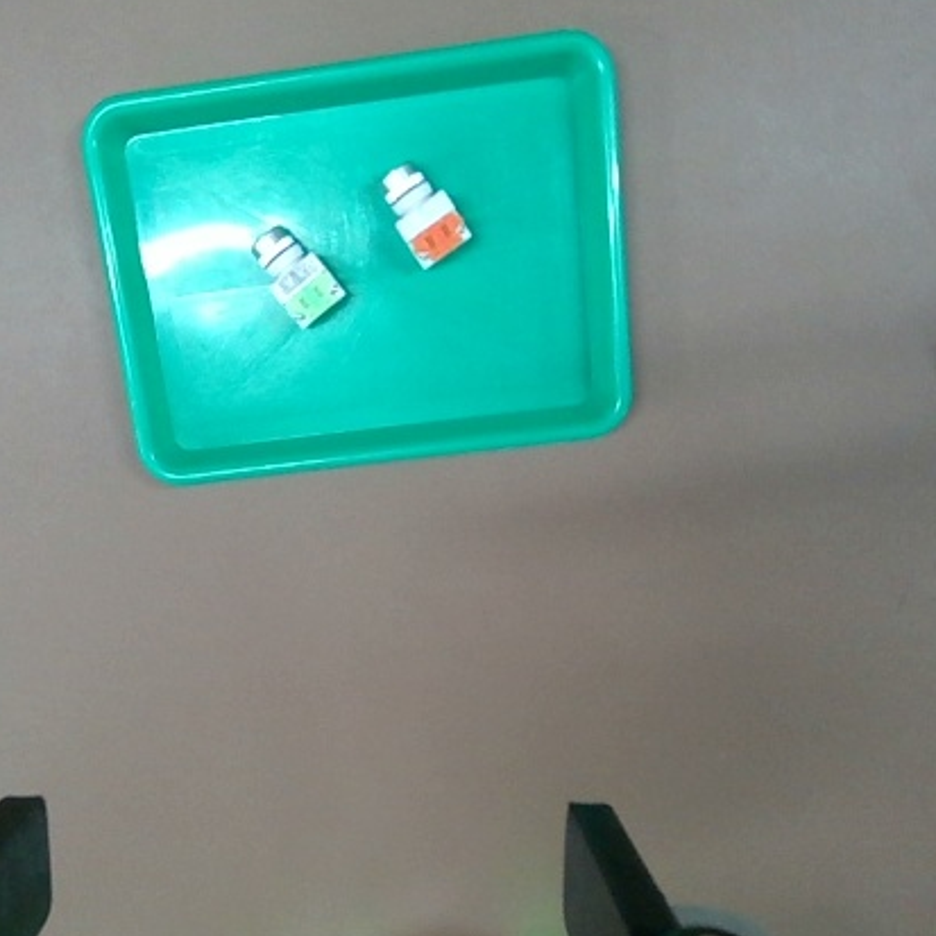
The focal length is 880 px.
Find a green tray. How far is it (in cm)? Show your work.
Pixel: (560, 388)
Opposite edges: (110, 288), (624, 230)
Apparent size = sqrt((624 - 110)^2 + (288 - 230)^2) = 517 px
Actual size: about 33.7 cm
Depth = focal length * actual size / apparent size = 880 * 33.7 / 517 = 57.4 cm
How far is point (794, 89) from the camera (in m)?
0.557
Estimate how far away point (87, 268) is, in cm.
59.9
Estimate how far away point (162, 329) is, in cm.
60.9
